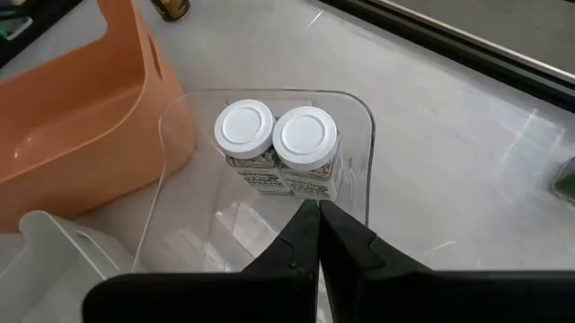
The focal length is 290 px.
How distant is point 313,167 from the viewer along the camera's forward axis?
19.1cm

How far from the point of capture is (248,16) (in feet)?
1.354

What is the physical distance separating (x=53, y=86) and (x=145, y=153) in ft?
0.649

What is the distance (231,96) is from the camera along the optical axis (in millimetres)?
365

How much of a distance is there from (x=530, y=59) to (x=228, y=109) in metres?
0.315

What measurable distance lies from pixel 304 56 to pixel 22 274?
376 mm

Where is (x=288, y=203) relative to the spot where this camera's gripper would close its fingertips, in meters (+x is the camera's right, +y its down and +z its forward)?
(-0.018, 0.024, 0.191)

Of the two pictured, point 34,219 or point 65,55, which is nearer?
point 34,219

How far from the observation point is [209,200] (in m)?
0.318

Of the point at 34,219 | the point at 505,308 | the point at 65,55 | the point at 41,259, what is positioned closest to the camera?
the point at 505,308

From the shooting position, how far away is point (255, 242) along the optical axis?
291 millimetres

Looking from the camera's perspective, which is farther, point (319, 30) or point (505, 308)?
point (319, 30)

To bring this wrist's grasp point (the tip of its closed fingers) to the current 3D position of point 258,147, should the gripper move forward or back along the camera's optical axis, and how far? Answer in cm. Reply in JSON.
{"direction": "forward", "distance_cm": 9.4}

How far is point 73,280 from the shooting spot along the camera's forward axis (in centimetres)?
30.8

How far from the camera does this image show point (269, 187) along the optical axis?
0.280 metres

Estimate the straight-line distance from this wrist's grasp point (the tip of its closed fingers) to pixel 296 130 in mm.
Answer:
99

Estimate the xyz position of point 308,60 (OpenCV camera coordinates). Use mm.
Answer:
(16, -128, 364)

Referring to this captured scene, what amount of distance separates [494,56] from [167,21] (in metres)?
0.441

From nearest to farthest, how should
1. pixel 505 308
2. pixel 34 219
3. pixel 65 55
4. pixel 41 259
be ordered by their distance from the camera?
pixel 505 308
pixel 34 219
pixel 41 259
pixel 65 55

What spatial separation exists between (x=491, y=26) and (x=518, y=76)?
0.119m

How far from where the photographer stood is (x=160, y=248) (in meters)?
0.307

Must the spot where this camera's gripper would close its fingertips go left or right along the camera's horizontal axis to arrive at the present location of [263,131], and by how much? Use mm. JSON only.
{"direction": "left", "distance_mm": 33}

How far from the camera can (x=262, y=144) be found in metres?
0.204

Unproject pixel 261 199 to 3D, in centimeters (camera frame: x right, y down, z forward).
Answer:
(-3.6, 3.9, 30.7)

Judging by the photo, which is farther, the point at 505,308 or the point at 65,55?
the point at 65,55

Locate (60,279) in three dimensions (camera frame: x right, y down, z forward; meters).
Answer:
(-0.254, 0.127, 0.310)

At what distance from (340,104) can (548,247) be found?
23.2 cm
